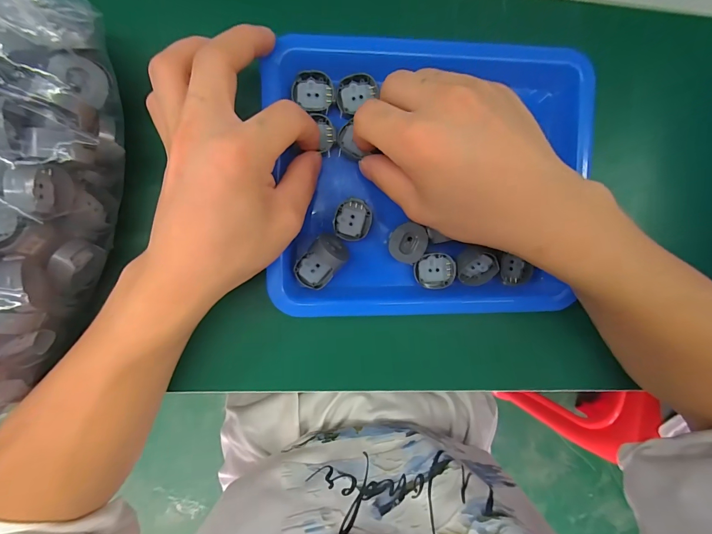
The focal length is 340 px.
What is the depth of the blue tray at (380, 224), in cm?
23.3
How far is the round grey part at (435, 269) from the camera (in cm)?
24.3
